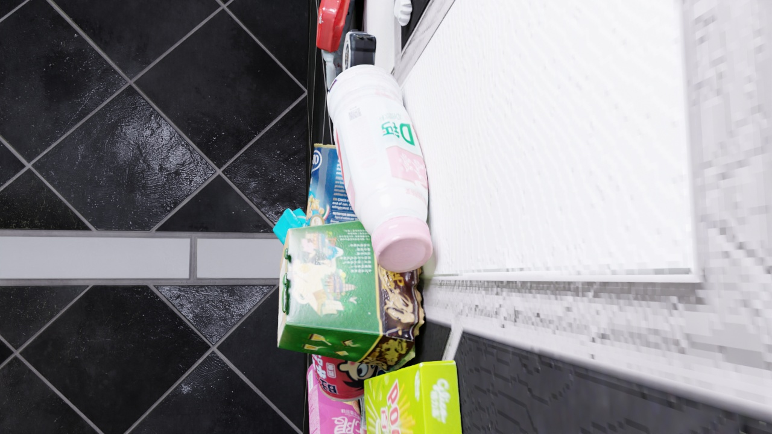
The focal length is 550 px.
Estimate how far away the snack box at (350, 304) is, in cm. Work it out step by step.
Opposite edges: (350, 221), (350, 361)
True span ≈ 11.8 cm
Span in pixels = 361 − 221 = 140 px
Distance from the camera = focal length × true span ÷ span in pixels = 550 × 11.8 ÷ 140 = 46.4 cm
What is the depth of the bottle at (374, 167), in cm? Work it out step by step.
Opposite edges: (362, 64), (408, 272)
True span ≈ 16.9 cm
Span in pixels = √((408 − 362)² + (272 − 64)²) = 213 px
Distance from the camera = focal length × true span ÷ span in pixels = 550 × 16.9 ÷ 213 = 43.6 cm
